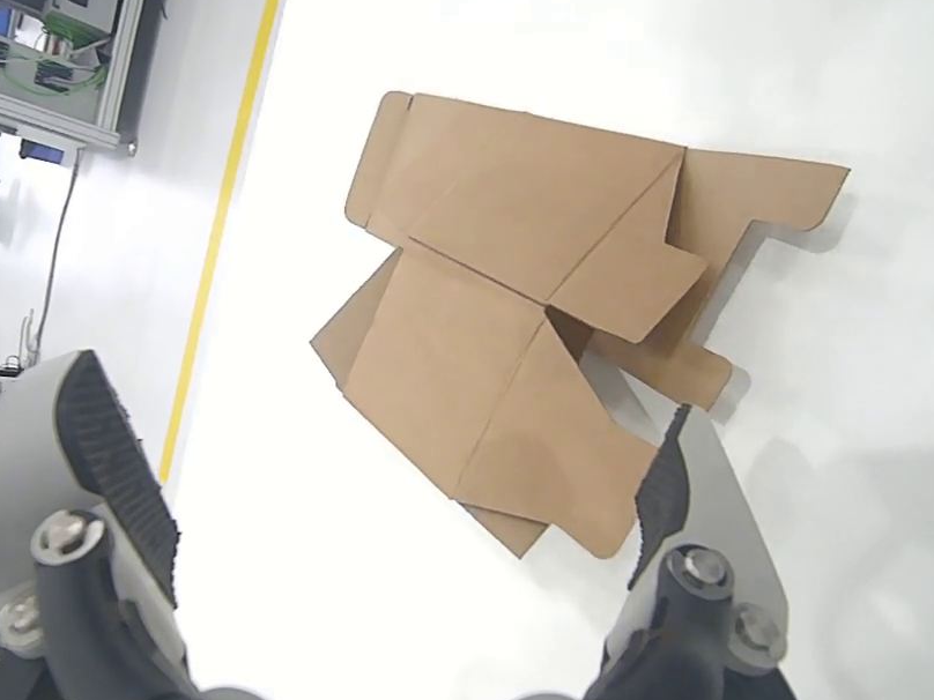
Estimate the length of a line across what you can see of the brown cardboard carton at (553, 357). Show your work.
Physical size ≈ 16.0 cm
Endpoints: (509, 546), (608, 132)
Apparent size = sqrt((608 - 509)^2 + (546 - 132)^2) = 426 px
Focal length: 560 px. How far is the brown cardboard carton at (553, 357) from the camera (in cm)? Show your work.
Depth = focal length * physical size / apparent size = 560 * 16.0 / 426 = 21.0 cm
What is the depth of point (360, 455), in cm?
31.4
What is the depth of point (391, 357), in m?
0.239
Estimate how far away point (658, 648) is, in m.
0.074
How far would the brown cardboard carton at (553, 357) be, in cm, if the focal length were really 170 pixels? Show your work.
Depth = focal length * physical size / apparent size = 170 * 16.0 / 426 = 6.4 cm
